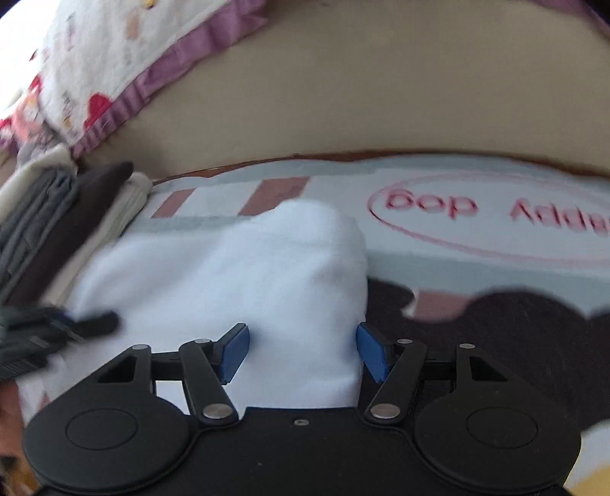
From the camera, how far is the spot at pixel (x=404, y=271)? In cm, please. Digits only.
18.8

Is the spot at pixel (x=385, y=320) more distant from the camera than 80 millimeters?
yes

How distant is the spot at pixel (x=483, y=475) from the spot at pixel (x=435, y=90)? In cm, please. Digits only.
28.5

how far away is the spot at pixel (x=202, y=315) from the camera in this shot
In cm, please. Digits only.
15.8

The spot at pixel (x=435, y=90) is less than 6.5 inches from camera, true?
no

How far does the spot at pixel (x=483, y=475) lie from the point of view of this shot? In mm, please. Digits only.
33

